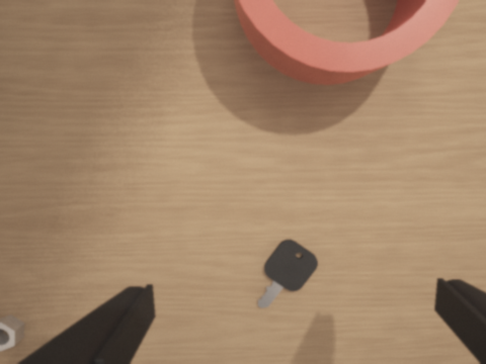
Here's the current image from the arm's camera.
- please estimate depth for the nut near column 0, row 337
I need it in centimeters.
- The nut near column 0, row 337 has a depth from the camera of 21.6 cm.
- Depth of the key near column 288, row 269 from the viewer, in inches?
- The depth of the key near column 288, row 269 is 7.9 in.
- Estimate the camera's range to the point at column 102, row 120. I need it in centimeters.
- The point at column 102, row 120 sits 19.5 cm from the camera.
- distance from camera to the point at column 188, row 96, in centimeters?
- The z-distance from the camera to the point at column 188, row 96 is 19.0 cm.
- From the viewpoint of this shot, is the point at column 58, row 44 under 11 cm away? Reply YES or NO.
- NO
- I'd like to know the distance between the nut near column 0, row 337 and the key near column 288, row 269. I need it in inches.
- The 3D distance between the nut near column 0, row 337 and the key near column 288, row 269 comes to 6.8 in.
